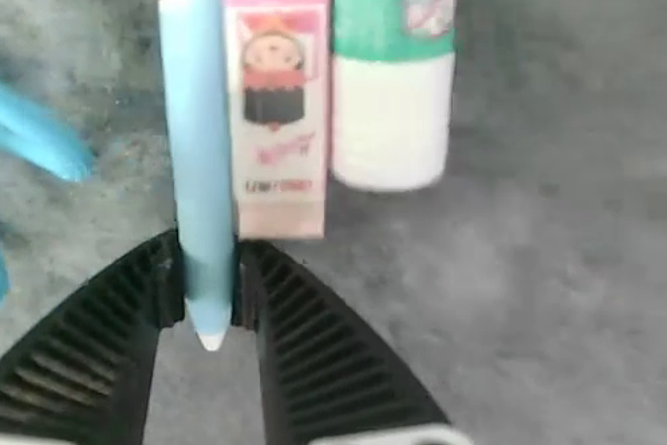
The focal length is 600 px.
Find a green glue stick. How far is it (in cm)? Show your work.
Location: (393, 11)
Endpoints: (334, 13), (456, 13)
Apparent span = 456 − 334 = 122 px
Physical span ≈ 2.0 cm
Depth = focal length × physical span ÷ apparent span = 600 × 2.0 ÷ 122 = 9.8 cm
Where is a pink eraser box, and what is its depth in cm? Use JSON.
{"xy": [272, 63], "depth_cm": 10.0}
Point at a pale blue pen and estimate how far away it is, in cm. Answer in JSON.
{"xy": [192, 36], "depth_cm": 9.7}
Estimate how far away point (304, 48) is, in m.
0.10
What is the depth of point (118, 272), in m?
0.11
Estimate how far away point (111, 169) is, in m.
0.12
